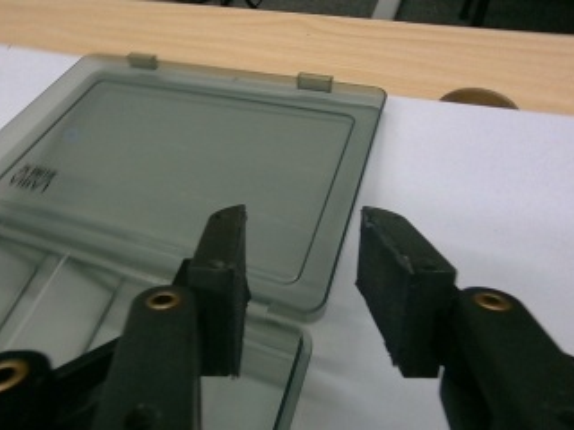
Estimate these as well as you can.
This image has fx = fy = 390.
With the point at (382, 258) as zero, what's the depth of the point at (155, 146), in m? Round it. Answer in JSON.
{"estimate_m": 0.14}
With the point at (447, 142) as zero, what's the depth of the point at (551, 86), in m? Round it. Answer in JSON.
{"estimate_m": 0.04}
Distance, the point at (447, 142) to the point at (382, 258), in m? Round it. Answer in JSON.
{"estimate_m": 0.14}
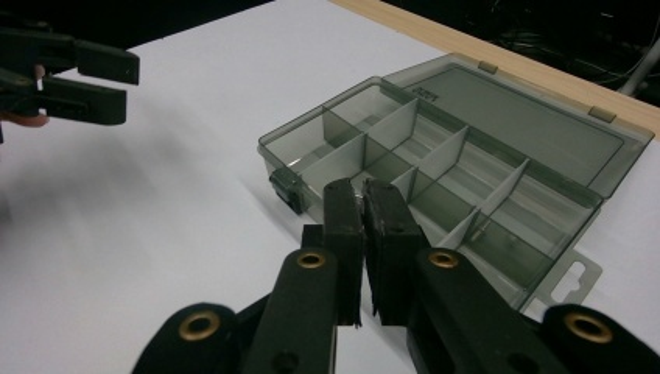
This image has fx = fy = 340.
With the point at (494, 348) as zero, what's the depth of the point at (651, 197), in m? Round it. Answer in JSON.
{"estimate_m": 0.21}
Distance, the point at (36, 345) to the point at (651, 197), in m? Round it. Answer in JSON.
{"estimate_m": 0.43}
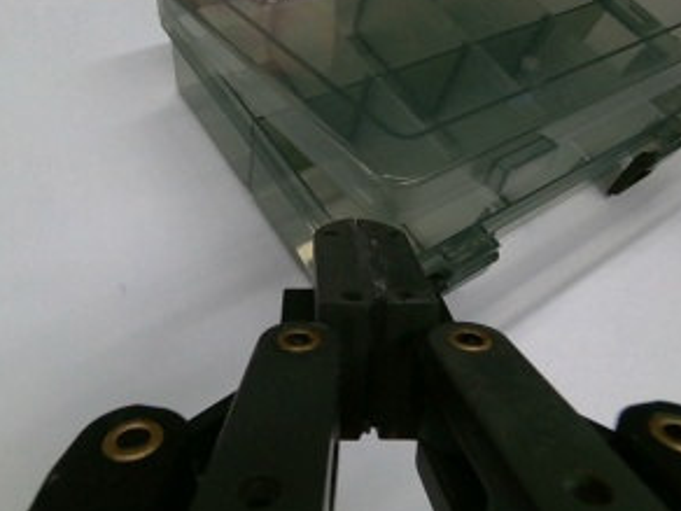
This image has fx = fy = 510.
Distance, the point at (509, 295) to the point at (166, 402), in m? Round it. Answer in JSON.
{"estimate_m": 0.13}
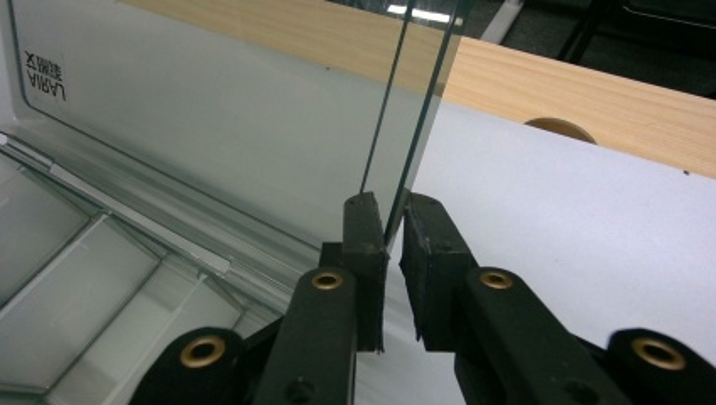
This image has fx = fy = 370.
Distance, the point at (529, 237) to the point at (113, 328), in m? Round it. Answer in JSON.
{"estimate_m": 0.18}
